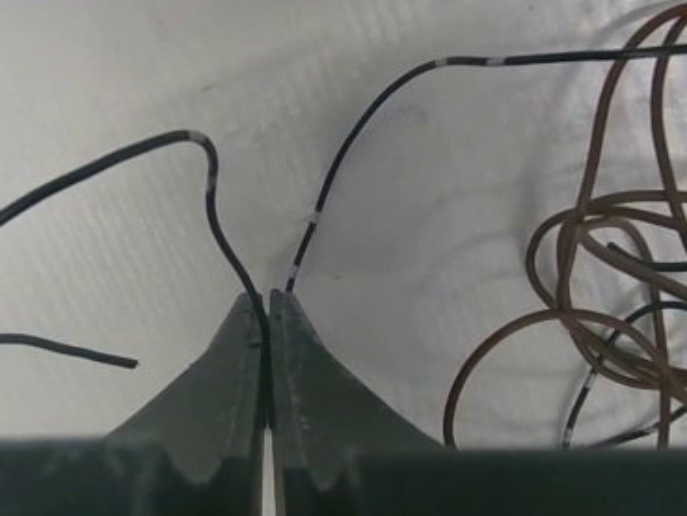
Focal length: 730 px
* **deeper object, the point at <77, 414> vs the point at <304, 15>:** point at <77, 414>
* **depth reading for the point at <538, 475> (centimeters):** 3.4
* **lens-to-point at <414, 32> distance (centimeters):** 13.9
